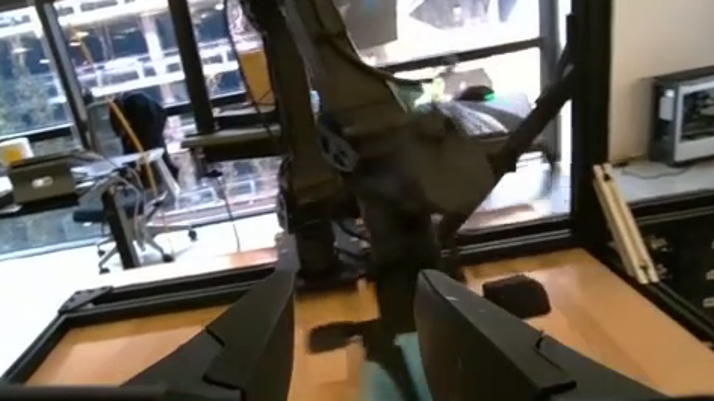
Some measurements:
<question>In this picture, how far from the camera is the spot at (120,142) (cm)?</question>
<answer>292.4 centimeters</answer>
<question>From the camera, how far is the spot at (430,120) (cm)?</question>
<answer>34.9 centimeters</answer>
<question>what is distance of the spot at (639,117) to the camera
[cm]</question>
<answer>327.2 centimeters</answer>
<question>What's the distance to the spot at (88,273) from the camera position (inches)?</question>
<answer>115.8 inches</answer>
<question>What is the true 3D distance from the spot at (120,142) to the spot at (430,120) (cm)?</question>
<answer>300.6 centimeters</answer>
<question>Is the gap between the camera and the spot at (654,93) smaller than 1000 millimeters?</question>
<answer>No</answer>
